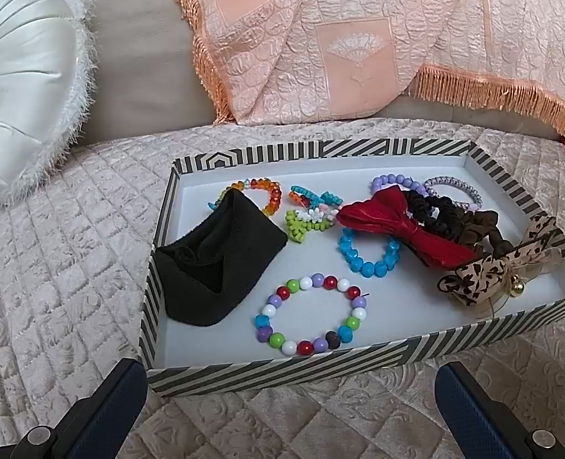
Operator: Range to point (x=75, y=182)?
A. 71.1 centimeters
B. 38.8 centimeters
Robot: B. 38.8 centimeters
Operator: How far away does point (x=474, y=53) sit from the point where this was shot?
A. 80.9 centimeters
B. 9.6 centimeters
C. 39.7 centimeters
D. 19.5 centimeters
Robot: C. 39.7 centimeters
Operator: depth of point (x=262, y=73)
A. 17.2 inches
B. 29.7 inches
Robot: A. 17.2 inches
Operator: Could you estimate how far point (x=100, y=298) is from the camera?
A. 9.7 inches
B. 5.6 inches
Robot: A. 9.7 inches
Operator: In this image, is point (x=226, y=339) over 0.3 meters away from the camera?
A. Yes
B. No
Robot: B. No
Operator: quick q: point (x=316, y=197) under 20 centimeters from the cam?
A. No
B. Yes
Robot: A. No
